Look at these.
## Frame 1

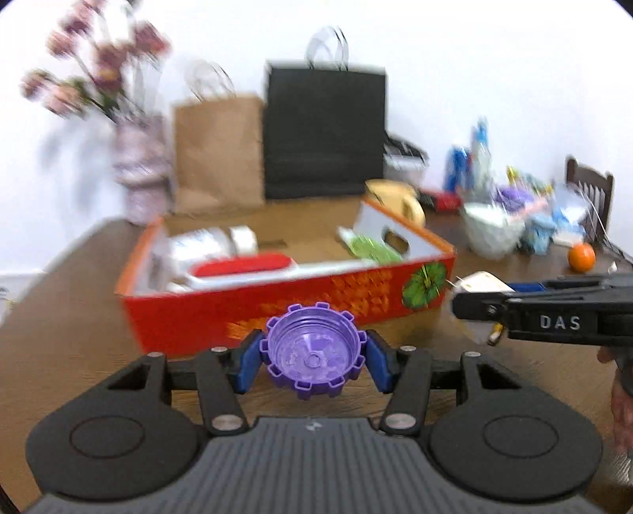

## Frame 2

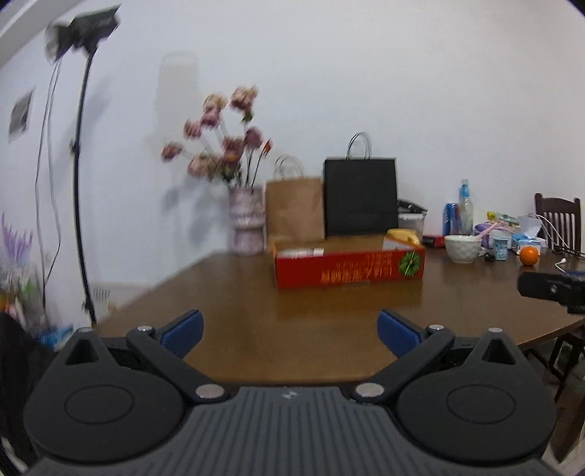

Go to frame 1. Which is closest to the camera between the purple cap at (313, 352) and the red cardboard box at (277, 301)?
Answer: The purple cap.
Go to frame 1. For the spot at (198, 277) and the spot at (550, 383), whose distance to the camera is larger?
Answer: The spot at (198, 277) is farther.
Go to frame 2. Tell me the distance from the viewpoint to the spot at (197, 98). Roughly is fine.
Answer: It's roughly 39 inches from the lens.
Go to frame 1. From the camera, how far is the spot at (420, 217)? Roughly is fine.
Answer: I'd say 19 inches.
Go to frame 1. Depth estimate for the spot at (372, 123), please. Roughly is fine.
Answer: Its depth is about 22 inches.
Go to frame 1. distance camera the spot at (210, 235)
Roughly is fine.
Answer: 15 inches or so.
